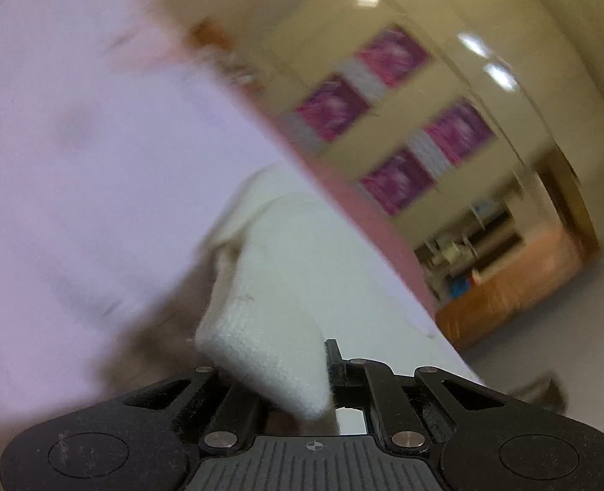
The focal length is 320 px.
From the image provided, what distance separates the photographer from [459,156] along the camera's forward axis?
85.60 inches

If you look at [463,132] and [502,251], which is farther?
[502,251]

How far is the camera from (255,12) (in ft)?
5.263

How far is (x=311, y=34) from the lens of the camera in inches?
78.37

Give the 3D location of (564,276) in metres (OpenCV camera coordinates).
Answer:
(2.375, 0.220, 2.162)

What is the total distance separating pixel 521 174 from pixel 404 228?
4.037 feet

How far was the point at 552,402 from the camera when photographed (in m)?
1.651

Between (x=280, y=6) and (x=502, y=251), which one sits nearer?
(x=280, y=6)

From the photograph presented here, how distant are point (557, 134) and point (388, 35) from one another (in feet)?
5.070

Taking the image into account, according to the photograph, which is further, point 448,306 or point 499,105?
point 448,306

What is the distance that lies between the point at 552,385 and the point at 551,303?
911mm

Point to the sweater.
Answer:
[281, 316]

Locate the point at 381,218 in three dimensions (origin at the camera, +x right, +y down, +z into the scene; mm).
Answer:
(501, -172, 1973)

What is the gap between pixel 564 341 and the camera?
6.416 ft

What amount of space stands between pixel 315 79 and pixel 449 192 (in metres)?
1.352

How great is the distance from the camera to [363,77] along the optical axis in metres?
2.078

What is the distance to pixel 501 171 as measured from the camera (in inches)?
83.90

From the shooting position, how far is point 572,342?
1864mm
